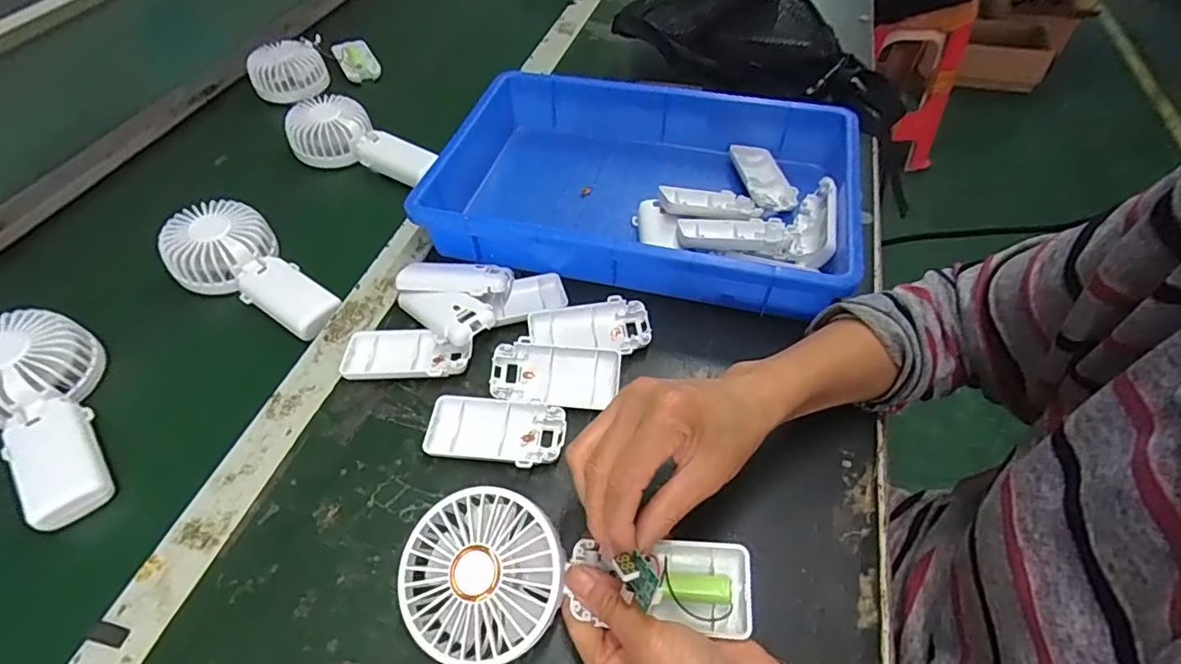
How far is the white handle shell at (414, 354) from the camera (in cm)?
42.8
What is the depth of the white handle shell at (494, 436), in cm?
38.9
